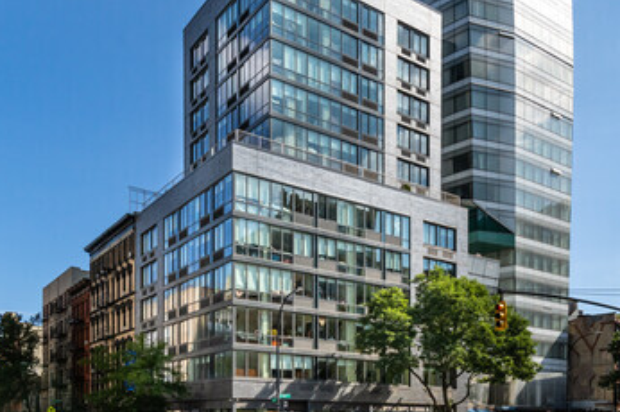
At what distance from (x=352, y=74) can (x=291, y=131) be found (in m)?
8.57

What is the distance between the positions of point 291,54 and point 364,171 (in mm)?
11614

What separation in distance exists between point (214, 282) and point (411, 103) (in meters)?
25.8

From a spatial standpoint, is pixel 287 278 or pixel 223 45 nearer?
pixel 287 278

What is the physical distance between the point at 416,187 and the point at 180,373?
1032 inches

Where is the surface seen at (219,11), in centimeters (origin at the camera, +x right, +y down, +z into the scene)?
(-792, -1705, 7338)

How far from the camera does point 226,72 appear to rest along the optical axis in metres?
71.9

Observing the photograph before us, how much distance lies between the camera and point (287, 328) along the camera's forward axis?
60553 mm

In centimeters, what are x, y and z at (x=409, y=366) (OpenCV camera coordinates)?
(695, 1118, 5976)

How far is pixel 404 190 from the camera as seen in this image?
71.1 m

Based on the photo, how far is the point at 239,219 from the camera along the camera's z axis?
5818cm

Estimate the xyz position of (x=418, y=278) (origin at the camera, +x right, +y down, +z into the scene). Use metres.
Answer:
(8.26, 5.49, 64.81)

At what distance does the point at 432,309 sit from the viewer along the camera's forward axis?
59.4m

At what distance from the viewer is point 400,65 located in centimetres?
7372

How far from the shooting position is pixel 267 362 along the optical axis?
195ft

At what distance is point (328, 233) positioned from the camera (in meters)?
63.6

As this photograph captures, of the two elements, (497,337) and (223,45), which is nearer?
(497,337)

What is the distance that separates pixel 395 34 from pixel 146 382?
3590 cm

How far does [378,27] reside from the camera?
7177 centimetres

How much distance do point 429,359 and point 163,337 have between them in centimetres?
2274
